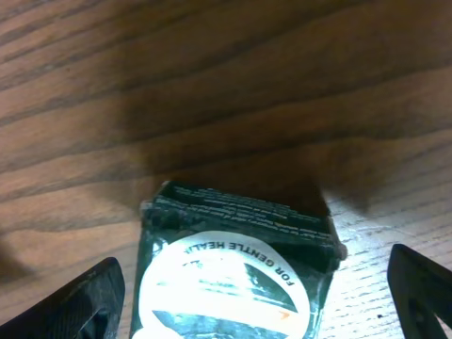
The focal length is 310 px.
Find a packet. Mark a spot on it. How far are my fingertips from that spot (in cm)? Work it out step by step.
Where the fingertips would meet: pixel (247, 280), depth: about 9.5 cm
Packet: pixel (238, 255), depth: about 8.9 cm
Ahead = object depth - fingertip depth = 8.9 - 9.5 = -0.6 cm
Right of the fingertips: about -0.2 cm
Down from the fingertips: about -0.9 cm
Distance = sqrt(ahead^2 + right^2 + down^2) = sqrt((-0.6)^2 + (-0.2)^2 + (-0.9)^2) = 1.1 cm
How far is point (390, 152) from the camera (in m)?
0.108
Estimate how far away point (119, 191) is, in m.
0.120
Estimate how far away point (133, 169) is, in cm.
11.7
